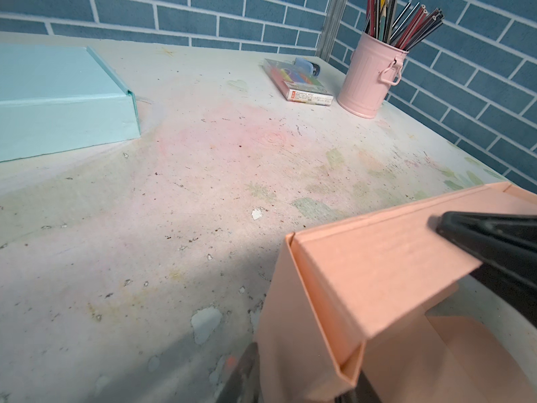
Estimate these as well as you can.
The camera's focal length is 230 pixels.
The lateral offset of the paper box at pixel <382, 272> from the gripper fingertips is 3.0 cm to the right.
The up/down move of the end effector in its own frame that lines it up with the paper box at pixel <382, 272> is 3.9 cm up.
